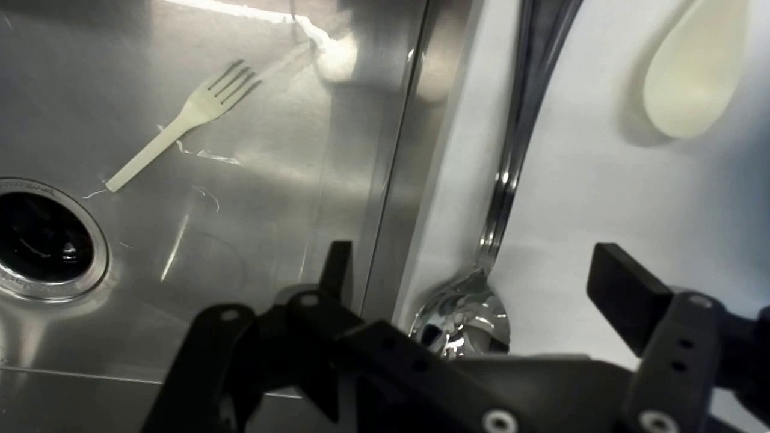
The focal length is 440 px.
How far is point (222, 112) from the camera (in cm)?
32.5
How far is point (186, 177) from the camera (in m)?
0.35
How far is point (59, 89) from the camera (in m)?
0.31
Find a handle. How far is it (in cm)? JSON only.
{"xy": [177, 127], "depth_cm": 32.5}
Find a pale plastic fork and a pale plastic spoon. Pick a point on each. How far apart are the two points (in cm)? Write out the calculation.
Pale plastic fork: at (225, 88), depth ≈ 31.8 cm
Pale plastic spoon: at (696, 67), depth ≈ 15.6 cm
Difference across the image ≈ 22.9 cm
Depth difference = 31.8 − 15.6 = 16.2 cm
Distance = √(difference across the image² + depth difference²) = √(22.9² + 16.2²) = 28.1 cm
